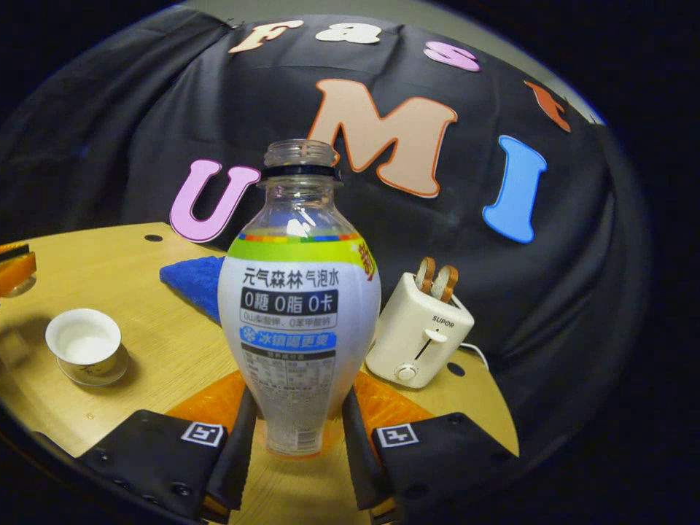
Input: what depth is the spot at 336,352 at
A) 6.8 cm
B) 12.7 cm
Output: A
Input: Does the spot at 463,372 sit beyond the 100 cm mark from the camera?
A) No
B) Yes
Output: A
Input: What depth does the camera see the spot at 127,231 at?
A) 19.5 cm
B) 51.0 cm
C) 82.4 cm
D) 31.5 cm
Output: B
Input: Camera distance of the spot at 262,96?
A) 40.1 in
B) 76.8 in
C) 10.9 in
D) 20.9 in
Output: D
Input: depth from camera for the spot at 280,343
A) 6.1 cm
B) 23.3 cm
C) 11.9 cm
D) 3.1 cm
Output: A
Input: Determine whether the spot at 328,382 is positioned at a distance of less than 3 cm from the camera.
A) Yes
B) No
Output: B
